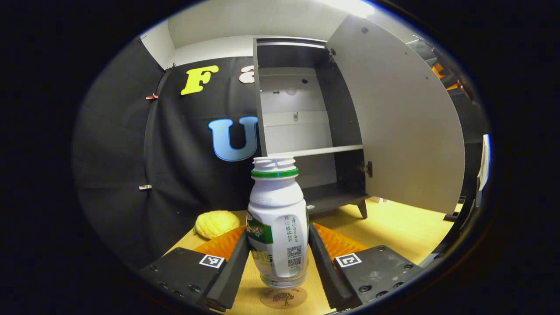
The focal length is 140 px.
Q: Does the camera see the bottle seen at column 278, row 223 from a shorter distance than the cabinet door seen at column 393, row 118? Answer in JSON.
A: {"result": true}
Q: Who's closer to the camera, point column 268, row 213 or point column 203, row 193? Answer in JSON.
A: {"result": "point column 268, row 213"}
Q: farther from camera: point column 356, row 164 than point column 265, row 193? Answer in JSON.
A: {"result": true}
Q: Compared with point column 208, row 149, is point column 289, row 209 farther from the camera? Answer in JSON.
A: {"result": false}
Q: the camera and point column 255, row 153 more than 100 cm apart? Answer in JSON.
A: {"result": false}
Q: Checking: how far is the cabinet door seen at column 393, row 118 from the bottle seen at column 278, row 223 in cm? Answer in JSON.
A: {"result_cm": 41.4}
